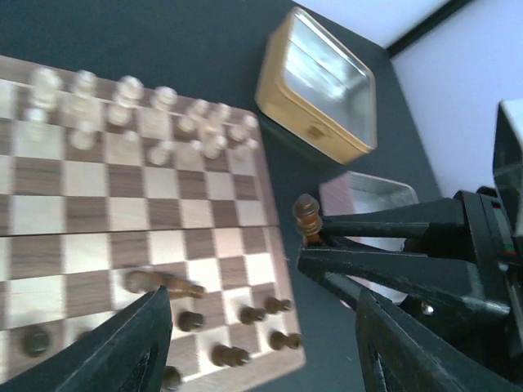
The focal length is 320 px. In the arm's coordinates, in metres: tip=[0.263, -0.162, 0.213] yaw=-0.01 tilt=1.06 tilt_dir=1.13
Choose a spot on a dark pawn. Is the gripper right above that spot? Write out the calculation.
Dark pawn: pixel (189, 320)
Spot straight below the gripper: (114, 335)
Gap right in the picture ≈ 0.048 m
Gap up in the picture ≈ 0.012 m
Picture right, in the arm's axes = (cos(yaw), sin(yaw)) = (cos(-0.01), sin(-0.01)) = (1.000, -0.010)
Picture up, in the arm's axes = (-sin(yaw), cos(yaw)) = (0.010, 1.000)
Move = gap right * picture right + gap up * picture up = 0.048 * (1.000, -0.010) + 0.012 * (0.010, 1.000) = (0.048, 0.012) m
New position = tip + move = (0.263, -0.162) + (0.048, 0.012) = (0.311, -0.150) m
Distance to move = sqrt(0.048^2 + 0.012^2) = 0.049 m
Lined up (within 0.02 m)? 0.049 >= 0.02, so no
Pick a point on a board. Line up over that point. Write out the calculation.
Board: pixel (91, 216)
Spot straight below the gripper: (114, 335)
Gap right in the picture ≈ -0.034 m
Gap up in the picture ≈ 0.083 m
Picture right, in the arm's axes = (cos(yaw), sin(yaw)) = (cos(-0.01), sin(-0.01)) = (1.000, -0.010)
Picture up, in the arm's axes = (-sin(yaw), cos(yaw)) = (0.010, 1.000)
Move = gap right * picture right + gap up * picture up = -0.034 * (1.000, -0.010) + 0.083 * (0.010, 1.000) = (-0.033, 0.083) m
New position = tip + move = (0.263, -0.162) + (-0.033, 0.083) = (0.230, -0.079) m
Distance to move = sqrt((-0.033)^2 + 0.083^2) = 0.089 m
Already lined up (within 0.02 m)? 0.089 >= 0.02, so no
